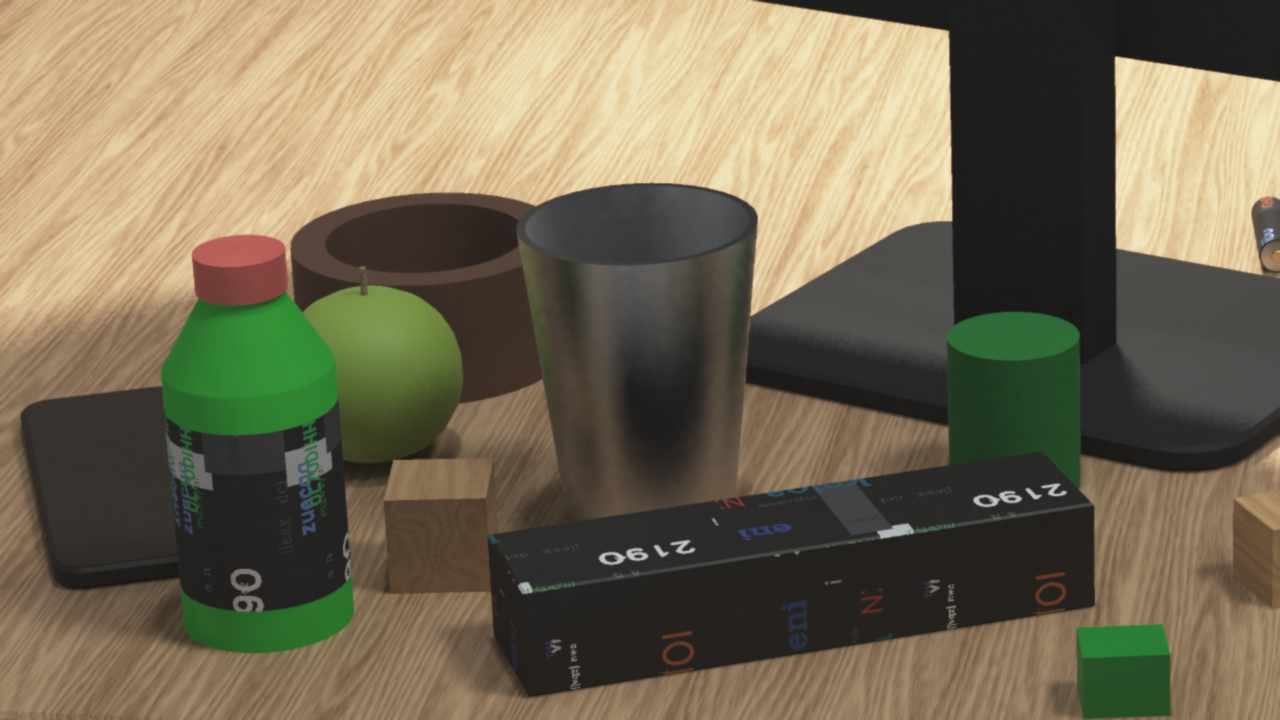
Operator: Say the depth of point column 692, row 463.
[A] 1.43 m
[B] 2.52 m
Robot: [A] 1.43 m
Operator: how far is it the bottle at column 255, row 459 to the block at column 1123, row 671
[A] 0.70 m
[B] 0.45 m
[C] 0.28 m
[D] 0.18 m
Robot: [C] 0.28 m
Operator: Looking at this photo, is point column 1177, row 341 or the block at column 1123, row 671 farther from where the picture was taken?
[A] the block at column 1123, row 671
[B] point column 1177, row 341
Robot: [B] point column 1177, row 341
